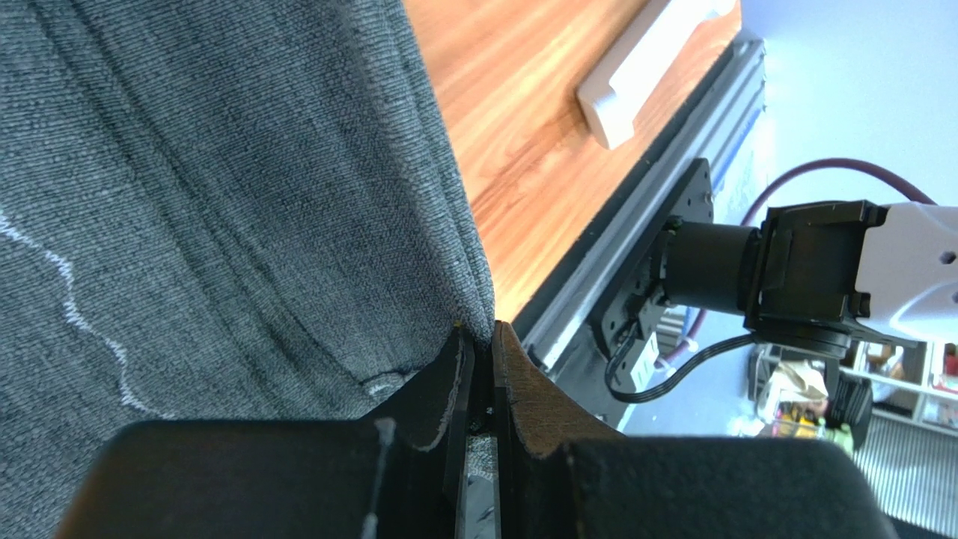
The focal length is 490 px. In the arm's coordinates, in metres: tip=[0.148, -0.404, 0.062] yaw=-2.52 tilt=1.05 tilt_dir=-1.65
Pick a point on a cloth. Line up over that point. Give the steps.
Cloth: pixel (244, 268)
Going straight down, the gripper lands at: (430, 322)
Gap right in the picture ≈ -0.045 m
Gap up in the picture ≈ 0.019 m
Picture right, in the arm's axes = (cos(yaw), sin(yaw)) = (cos(-2.52), sin(-2.52)) = (-0.813, -0.582)
Picture up, in the arm's axes = (-sin(yaw), cos(yaw)) = (0.582, -0.813)
Move = gap right * picture right + gap up * picture up = -0.045 * (-0.813, -0.582) + 0.019 * (0.582, -0.813) = (0.048, 0.011) m
Goal = tip + move = (0.148, -0.404) + (0.048, 0.011) = (0.196, -0.393) m
Length of the move = sqrt(0.048^2 + 0.011^2) = 0.049 m
Lined up before moving (within 0.02 m)? 0.049 >= 0.02, so no
